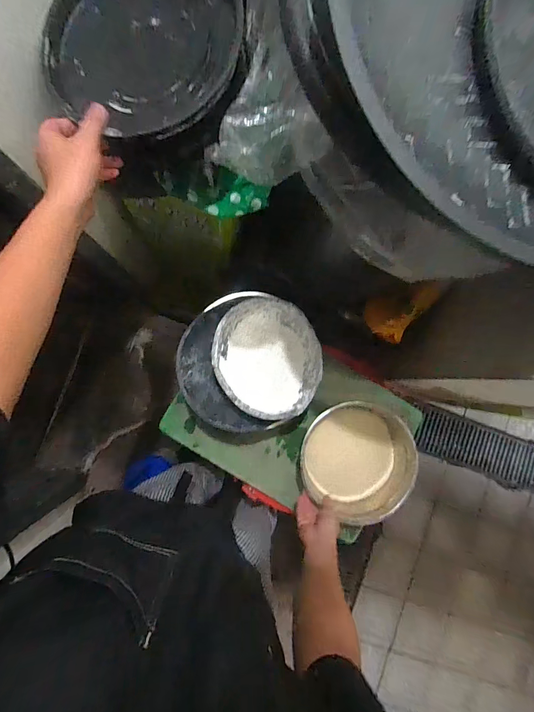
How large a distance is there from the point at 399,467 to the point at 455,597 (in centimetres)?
121.3

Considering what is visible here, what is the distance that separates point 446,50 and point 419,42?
2.5 centimetres

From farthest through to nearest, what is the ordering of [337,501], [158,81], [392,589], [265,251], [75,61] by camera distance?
1. [392,589]
2. [265,251]
3. [337,501]
4. [158,81]
5. [75,61]

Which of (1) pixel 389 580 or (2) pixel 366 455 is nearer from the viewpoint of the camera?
(2) pixel 366 455

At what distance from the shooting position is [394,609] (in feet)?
4.987

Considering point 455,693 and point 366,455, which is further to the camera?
point 455,693

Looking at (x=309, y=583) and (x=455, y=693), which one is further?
(x=455, y=693)

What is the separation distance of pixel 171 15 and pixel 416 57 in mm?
443

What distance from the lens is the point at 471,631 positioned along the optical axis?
5.035 feet

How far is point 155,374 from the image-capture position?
4.851ft

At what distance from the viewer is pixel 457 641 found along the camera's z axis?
1.535 m

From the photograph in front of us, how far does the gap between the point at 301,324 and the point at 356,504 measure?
1.551ft

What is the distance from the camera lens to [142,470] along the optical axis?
1.155 metres

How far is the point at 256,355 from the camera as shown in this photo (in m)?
0.822

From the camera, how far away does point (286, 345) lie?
856 mm

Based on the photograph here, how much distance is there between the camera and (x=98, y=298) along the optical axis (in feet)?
4.578

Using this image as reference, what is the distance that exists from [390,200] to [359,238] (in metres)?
0.079

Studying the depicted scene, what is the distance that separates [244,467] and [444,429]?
115.6 cm

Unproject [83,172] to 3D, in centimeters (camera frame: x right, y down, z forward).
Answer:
(-21.1, -21.0, 39.6)

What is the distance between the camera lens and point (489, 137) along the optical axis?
11.21 inches

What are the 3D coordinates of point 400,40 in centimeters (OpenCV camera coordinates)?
(10.4, -24.6, 27.0)

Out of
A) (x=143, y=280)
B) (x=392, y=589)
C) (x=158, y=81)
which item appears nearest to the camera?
(x=158, y=81)

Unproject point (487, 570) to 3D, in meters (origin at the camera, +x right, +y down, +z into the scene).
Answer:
(1.007, 0.980, 1.575)
